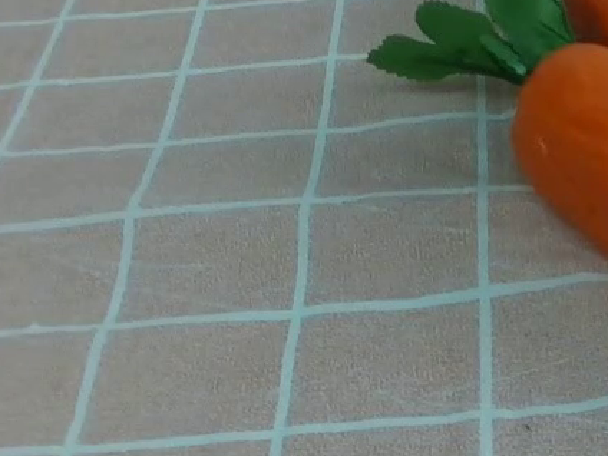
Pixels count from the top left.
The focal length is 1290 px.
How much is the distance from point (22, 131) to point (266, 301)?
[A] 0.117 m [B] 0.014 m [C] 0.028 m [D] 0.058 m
A

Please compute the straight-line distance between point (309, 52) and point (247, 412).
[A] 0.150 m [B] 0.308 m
A

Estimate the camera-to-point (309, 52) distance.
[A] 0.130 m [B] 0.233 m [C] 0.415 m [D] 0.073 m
C

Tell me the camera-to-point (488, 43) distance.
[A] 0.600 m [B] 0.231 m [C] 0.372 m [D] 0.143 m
C

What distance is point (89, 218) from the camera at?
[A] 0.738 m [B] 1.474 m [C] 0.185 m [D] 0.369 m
D

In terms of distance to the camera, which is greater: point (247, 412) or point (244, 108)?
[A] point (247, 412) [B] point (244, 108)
B

